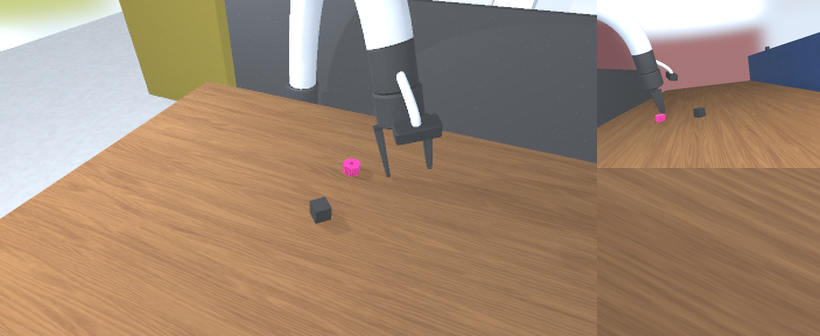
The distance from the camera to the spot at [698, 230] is 13.6 cm.
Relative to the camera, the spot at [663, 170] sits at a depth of 13.6 cm.
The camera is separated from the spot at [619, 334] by 14.4 cm.
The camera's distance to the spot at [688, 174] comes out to 13.5 cm.
